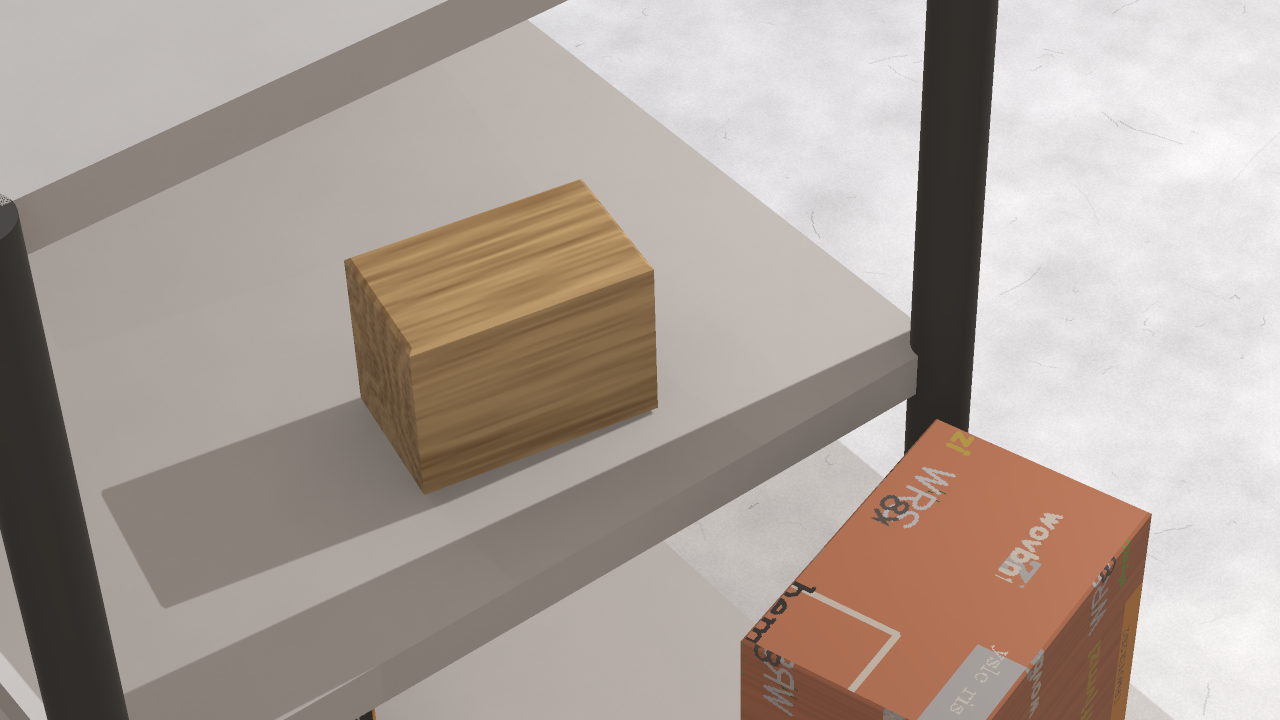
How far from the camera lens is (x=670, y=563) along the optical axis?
0.975 meters

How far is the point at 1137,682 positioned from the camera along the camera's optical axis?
95.0cm

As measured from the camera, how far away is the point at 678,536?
39.47 inches

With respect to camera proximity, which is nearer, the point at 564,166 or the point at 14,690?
the point at 14,690

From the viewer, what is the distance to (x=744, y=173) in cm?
114.4

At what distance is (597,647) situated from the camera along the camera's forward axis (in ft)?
3.112

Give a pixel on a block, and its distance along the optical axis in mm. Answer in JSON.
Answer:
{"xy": [503, 334], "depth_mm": 726}

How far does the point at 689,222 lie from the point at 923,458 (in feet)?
0.339

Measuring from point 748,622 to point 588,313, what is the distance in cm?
24.4

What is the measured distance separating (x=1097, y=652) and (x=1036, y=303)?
338 mm

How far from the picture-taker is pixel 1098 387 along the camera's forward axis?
1.051 meters

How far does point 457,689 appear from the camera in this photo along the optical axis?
0.937 meters

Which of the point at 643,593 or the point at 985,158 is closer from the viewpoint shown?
the point at 985,158

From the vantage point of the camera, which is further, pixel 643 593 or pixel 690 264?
pixel 643 593

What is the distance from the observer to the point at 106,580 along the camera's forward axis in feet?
2.397

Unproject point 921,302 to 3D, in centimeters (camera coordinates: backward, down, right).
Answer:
(-77.0, -1.5, 7.3)

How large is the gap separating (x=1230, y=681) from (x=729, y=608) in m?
0.162

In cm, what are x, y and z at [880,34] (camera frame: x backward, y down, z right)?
(-120.7, -13.3, 9.8)
